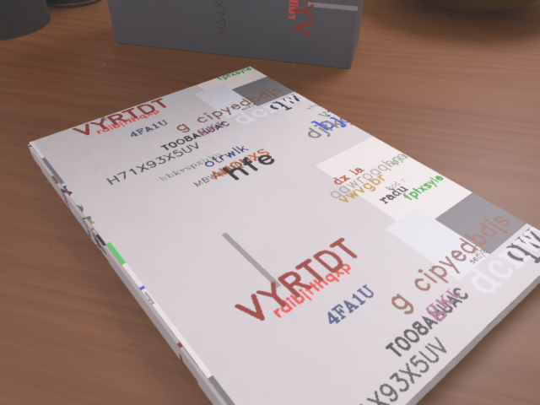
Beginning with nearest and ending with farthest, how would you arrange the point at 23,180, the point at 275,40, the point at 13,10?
the point at 23,180 → the point at 275,40 → the point at 13,10

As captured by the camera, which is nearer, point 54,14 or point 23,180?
point 23,180

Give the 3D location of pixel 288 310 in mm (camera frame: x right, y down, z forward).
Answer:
(6, 37, 158)

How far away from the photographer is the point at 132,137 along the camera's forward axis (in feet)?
0.78

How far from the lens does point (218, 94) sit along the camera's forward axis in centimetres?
27.2

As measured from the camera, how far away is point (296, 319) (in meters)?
0.16

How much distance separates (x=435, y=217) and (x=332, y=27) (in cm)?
16.6

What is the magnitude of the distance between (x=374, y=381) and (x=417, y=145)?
0.488 feet

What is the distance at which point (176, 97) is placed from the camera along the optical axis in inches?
10.60

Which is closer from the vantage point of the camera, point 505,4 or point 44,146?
point 44,146

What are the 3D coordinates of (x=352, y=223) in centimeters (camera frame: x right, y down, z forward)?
(3.3, 0.8, 19.1)

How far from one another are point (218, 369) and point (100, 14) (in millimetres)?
355

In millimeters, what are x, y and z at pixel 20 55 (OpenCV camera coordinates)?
(-179, -106, 337)

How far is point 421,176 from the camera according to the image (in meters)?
0.21

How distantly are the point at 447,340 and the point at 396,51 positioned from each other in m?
0.25

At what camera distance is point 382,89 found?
0.30 m

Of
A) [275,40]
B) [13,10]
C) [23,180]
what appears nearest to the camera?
[23,180]

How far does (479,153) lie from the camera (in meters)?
0.25

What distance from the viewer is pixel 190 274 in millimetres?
170

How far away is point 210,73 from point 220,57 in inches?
1.02

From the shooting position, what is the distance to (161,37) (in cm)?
34.1

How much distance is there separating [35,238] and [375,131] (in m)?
0.18
